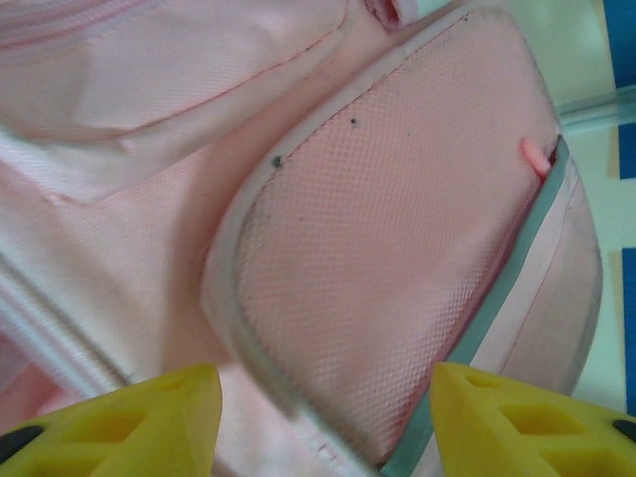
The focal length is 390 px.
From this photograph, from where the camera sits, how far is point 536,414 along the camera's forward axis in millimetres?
71

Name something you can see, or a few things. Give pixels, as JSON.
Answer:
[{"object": "padded mesh panel", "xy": [397, 258]}]

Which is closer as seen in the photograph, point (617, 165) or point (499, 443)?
point (499, 443)

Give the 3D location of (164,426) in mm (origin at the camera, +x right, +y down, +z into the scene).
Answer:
(-26, 32, 65)

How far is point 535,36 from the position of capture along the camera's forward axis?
538 mm

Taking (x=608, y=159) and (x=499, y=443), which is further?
(x=608, y=159)

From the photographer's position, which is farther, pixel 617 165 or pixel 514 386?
pixel 617 165

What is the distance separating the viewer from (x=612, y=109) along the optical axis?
61.1 cm

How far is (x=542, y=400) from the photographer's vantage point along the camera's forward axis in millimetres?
71

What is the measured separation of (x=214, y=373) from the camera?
0.090 m

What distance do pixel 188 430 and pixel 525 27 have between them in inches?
25.03

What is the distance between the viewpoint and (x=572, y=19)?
1.663 ft

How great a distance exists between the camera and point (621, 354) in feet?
1.660

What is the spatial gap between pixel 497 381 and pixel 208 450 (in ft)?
0.209

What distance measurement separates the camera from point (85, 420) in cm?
6.8

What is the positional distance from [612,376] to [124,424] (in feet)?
2.027

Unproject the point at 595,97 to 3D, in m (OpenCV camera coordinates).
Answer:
(0.441, -0.220, 0.616)

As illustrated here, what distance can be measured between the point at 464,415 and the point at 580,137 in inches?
28.77
